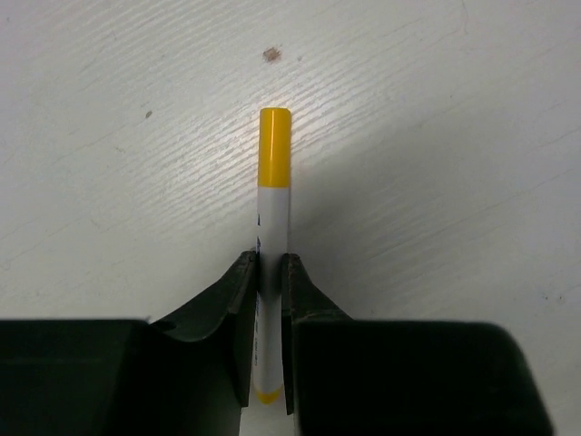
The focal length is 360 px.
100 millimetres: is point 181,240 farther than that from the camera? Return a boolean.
true
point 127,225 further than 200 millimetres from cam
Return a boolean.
false
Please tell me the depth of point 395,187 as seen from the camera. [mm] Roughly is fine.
145 millimetres
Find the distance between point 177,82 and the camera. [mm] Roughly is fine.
143 millimetres
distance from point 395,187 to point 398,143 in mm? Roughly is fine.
17 millimetres
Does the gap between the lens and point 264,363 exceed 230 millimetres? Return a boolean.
false
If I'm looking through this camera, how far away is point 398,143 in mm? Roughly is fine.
142 millimetres
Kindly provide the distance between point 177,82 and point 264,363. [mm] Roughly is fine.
122 millimetres
